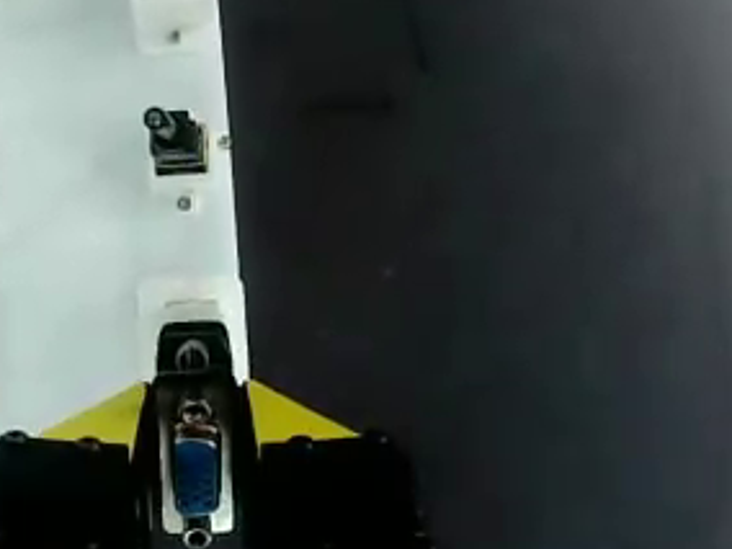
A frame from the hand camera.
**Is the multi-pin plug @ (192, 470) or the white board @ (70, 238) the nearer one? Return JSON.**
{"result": "multi-pin plug"}

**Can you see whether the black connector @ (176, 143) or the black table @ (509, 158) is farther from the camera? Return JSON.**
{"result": "black table"}

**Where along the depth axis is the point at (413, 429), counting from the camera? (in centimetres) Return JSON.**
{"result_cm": 20.5}

